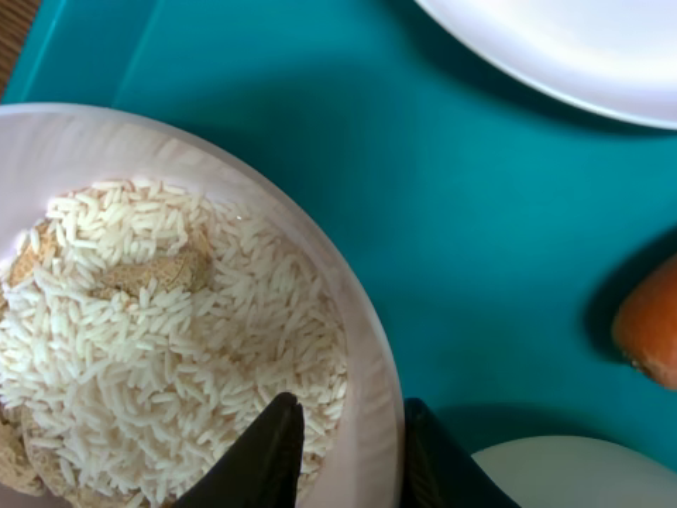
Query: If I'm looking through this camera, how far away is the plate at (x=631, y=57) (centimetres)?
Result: about 10.7 cm
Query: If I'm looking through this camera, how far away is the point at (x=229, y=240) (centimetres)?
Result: about 10.9 cm
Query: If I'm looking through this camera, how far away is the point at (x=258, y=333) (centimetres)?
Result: about 10.8 cm
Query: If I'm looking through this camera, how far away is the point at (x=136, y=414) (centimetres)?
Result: about 10.2 cm
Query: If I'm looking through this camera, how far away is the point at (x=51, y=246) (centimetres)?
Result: about 10.6 cm
